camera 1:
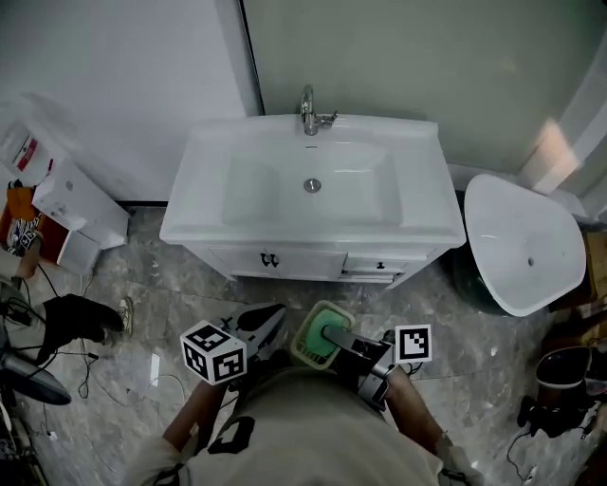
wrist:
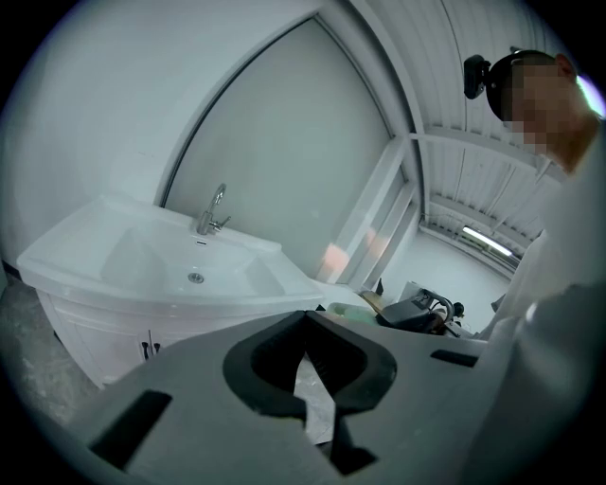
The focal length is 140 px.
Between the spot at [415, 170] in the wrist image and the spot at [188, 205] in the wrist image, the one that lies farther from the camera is the spot at [415, 170] in the wrist image.
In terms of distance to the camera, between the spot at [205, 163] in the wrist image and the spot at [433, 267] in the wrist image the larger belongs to the spot at [433, 267] in the wrist image.
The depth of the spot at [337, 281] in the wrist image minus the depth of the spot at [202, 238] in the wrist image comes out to 1.6 m.
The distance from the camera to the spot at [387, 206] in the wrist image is 2.1 m.
